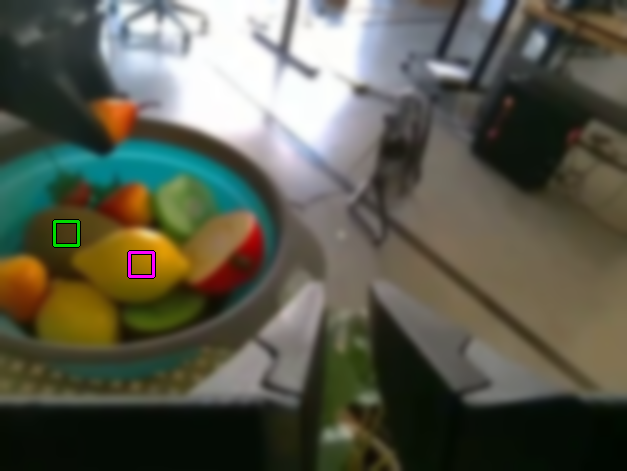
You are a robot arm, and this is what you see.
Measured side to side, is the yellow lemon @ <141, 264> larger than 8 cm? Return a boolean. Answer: False
